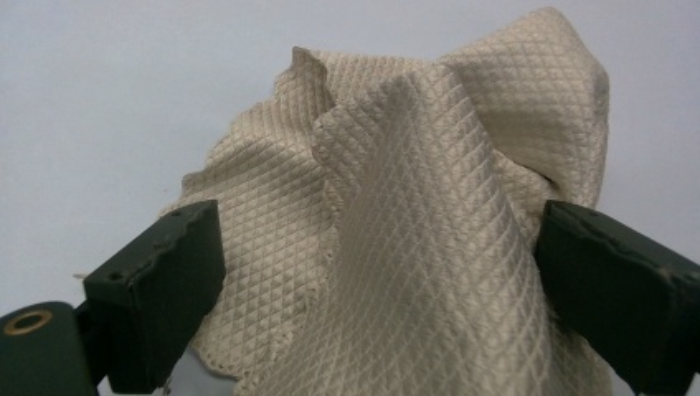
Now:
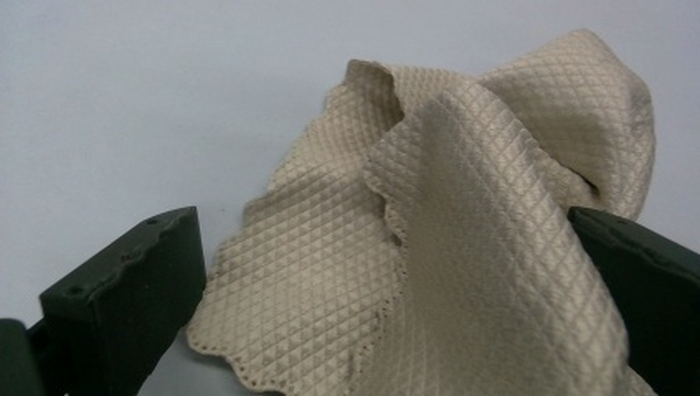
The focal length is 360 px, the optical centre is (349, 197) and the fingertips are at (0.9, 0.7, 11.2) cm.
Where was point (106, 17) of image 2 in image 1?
[82, 18]
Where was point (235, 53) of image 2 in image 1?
[193, 48]
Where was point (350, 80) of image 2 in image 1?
[297, 65]
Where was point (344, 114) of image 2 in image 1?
[290, 100]
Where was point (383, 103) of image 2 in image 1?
[323, 92]
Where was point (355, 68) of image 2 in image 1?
[301, 55]
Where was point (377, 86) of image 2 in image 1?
[316, 75]
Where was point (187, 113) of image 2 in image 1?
[144, 102]
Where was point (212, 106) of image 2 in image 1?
[166, 96]
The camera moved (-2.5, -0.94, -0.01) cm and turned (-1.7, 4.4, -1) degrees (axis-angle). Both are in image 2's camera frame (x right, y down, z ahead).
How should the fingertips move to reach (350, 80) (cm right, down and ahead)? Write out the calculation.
Match in image 1: (297, 65)
Lens distortion: small
With the camera's turn undone = (297, 65) rotated by (1.7, -4.4, 1) degrees = (270, 50)
Parallax in x = 270 − 350 = -80 px
Pixels from centre = 270 − 349 = -79 px
Depth = (focal length × move right − pixels from centre × move ahead) / parallax = (360 × (-2.5) − (-79) × (-0.01)) / (-80) = (-900 − 0.79) / (-80) = -900.79 / (-80) = 11.3 cm
Right of the camera = (x − centre x) × depth / focal length = (350 − 349) × 11.3 / 360 = 0.0 cm
Down from the camera = (y − centre y) × depth / focal length = (80 − 197) × 11.3 / 360 = -3.7 cm
From the fingertips = (right, down, depth) − fingertips = (0.0, -3.7, 11.3) − (0.9, 0.7, 11.2) = (-0.9, -4.4, 0.1) cm
Between the fingers? no
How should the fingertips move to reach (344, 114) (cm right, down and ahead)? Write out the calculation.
Match in image 1: (290, 100)
Lens distortion: small
With the camera's turn undone = (290, 100) rotated by (1.7, -4.4, 1) degrees = (262, 86)
Parallax in x = 262 − 344 = -82 px
Pixels from centre = 262 − 349 = -87 px
Depth = (focal length × move right − pixels from centre × move ahead) / parallax = (360 × (-2.5) − (-87) × (-0.01)) / (-82) = (-900 − 0.87) / (-82) = -900.87 / (-82) = 11.0 cm
Right of the camera = (x − centre x) × depth / focal length = (344 − 349) × 11.0 / 360 = -0.2 cm
Down from the camera = (y − centre y) × depth / focal length = (114 − 197) × 11.0 / 360 = -2.5 cm
From the fingertips = (right, down, depth) − fingertips = (-0.2, -2.5, 11.0) − (0.9, 0.7, 11.2) = (-1.1, -3.2, -0.2) cm
Between the fingers? no
